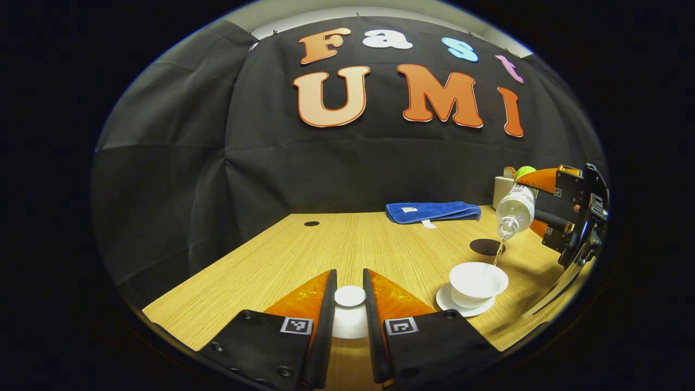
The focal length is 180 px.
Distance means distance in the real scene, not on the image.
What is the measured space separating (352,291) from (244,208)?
0.724 meters

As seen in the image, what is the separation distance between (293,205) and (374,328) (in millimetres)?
712

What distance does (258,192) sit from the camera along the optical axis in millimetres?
675

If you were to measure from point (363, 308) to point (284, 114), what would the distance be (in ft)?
2.465

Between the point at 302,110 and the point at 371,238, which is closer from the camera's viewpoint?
the point at 371,238

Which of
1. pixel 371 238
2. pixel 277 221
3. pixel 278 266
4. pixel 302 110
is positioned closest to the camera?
pixel 278 266

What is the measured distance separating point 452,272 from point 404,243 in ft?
0.845

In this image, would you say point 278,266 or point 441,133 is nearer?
point 278,266

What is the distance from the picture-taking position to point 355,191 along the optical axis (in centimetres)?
70.6

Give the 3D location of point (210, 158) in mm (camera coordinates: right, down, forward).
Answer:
(-529, -177, 500)

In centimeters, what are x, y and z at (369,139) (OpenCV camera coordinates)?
(8.3, -25.9, 62.7)

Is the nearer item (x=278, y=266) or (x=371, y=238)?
(x=278, y=266)

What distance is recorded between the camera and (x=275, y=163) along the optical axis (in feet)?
2.173

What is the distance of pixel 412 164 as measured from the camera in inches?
25.43

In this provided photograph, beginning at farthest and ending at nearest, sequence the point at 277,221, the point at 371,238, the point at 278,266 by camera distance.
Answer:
the point at 277,221
the point at 371,238
the point at 278,266

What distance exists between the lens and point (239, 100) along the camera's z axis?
52.4 cm

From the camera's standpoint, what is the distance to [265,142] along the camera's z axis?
0.626m

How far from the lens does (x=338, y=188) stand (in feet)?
2.303

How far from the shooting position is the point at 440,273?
27.2 cm

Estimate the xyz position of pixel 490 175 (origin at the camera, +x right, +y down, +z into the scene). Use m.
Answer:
(0.651, -0.123, 0.593)

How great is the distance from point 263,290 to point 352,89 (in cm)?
75.7

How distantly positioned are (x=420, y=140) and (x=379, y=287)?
2.151 feet

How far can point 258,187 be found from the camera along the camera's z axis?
0.670m
